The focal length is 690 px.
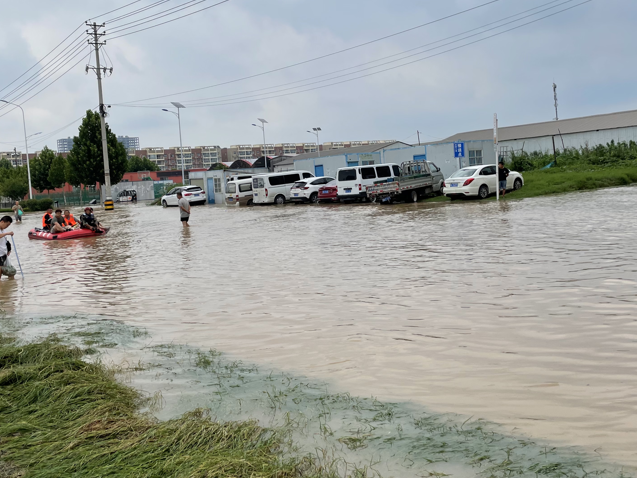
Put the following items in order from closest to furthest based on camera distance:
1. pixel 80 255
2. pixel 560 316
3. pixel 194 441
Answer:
pixel 194 441 < pixel 560 316 < pixel 80 255

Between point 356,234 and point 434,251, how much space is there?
18.7ft

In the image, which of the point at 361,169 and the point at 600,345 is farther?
the point at 361,169

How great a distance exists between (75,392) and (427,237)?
13048 millimetres

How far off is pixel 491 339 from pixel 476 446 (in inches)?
114

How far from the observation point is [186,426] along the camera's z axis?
531 centimetres

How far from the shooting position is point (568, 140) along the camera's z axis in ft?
194

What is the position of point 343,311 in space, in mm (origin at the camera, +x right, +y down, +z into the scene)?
(350, 1010, 9780)

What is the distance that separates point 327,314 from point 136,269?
27.2 feet

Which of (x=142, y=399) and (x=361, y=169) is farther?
(x=361, y=169)

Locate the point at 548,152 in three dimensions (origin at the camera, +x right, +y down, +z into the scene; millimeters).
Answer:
(19512, -7322, 58065)

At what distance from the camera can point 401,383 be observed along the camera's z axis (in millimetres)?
6433

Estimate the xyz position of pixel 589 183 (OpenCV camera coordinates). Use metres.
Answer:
(14.14, -2.91, 35.67)

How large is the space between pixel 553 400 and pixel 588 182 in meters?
32.7

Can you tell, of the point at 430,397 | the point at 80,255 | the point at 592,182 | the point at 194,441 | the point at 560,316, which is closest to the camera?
the point at 194,441

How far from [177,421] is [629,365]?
4.05m

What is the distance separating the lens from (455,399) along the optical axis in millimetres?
5904

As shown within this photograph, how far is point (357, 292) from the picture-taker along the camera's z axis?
36.7 ft

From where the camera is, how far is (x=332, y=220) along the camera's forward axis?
27.5 m

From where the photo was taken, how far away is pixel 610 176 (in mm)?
37089

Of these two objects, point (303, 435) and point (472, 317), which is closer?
point (303, 435)

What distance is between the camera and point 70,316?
35.9 feet

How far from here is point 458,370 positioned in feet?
21.9
